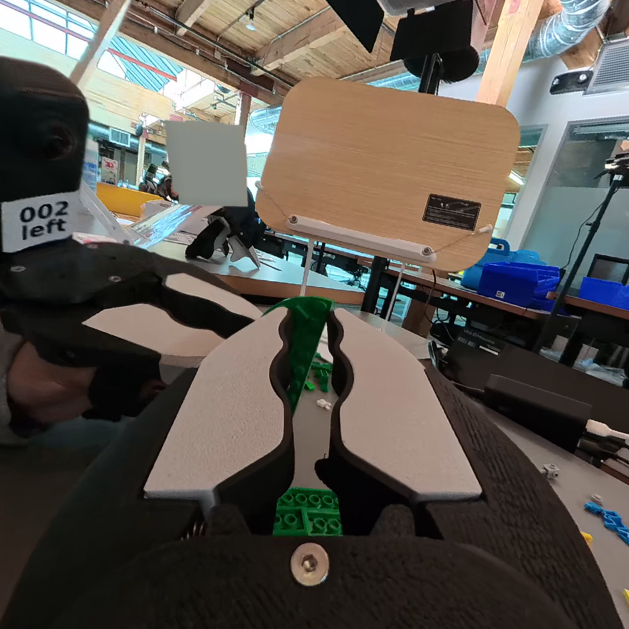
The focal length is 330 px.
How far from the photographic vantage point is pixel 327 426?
0.290 metres

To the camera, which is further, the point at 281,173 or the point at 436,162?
the point at 281,173

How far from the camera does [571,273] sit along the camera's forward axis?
1.371 m

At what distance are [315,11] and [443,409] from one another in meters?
5.641

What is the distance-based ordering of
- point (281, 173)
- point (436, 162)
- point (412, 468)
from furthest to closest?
point (281, 173) > point (436, 162) > point (412, 468)

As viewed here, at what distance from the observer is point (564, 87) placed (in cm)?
331.2

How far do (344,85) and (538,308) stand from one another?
63.90 inches

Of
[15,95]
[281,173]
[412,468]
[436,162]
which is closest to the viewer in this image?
[412,468]

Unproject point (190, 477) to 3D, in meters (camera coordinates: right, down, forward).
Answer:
(-0.025, 0.033, 0.064)

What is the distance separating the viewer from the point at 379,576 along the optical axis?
0.046m

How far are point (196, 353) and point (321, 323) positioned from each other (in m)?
0.054

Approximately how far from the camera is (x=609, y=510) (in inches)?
9.97

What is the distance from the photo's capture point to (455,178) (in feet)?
1.546

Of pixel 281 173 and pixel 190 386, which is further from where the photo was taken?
pixel 281 173

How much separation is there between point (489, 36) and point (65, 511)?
4237mm

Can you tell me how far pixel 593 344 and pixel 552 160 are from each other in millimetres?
1871

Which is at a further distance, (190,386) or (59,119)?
(59,119)

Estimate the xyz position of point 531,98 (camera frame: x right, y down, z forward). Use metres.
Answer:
(2.218, -2.182, 3.570)

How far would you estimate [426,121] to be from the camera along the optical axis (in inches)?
19.08

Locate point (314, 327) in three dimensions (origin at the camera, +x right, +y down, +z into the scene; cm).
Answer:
(0.0, 0.6, 14.0)

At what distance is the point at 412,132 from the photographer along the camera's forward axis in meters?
0.487

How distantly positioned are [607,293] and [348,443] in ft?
6.438

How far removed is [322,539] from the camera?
51 mm
